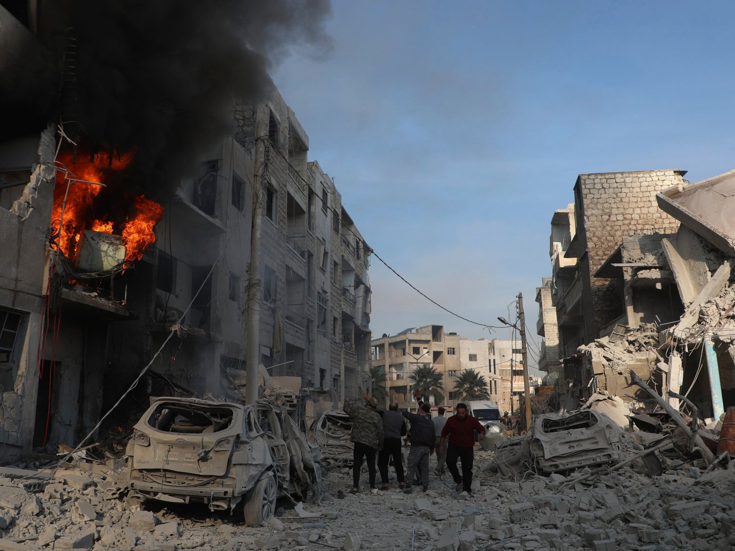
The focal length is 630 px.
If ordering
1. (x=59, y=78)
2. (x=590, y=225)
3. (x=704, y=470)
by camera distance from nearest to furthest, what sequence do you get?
1. (x=704, y=470)
2. (x=59, y=78)
3. (x=590, y=225)

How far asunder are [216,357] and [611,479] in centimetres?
1191

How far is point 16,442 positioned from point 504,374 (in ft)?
243

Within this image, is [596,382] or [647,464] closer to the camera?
[647,464]

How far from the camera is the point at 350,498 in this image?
32.1 feet

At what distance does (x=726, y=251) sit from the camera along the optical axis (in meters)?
18.0

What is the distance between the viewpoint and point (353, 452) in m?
13.3

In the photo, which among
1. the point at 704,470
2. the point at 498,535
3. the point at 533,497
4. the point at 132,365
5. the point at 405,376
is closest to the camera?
the point at 498,535

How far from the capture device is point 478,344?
7923 cm

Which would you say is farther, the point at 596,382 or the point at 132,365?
the point at 596,382

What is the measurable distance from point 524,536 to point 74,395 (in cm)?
1029

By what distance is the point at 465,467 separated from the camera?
401 inches

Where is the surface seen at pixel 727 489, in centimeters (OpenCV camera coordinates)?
(443, 264, 783)

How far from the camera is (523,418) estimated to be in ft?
98.3

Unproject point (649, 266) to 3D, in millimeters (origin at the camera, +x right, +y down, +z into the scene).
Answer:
(9619, -295, 21684)

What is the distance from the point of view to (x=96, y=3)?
12.5 meters

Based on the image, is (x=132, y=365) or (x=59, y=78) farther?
(x=132, y=365)

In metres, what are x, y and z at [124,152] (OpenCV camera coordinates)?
(-5.60, -2.84, 14.23)

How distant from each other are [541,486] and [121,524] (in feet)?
20.4

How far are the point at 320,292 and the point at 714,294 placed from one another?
56.3ft

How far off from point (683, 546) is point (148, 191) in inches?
525

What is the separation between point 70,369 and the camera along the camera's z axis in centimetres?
1288

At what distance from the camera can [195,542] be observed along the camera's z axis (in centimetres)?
612
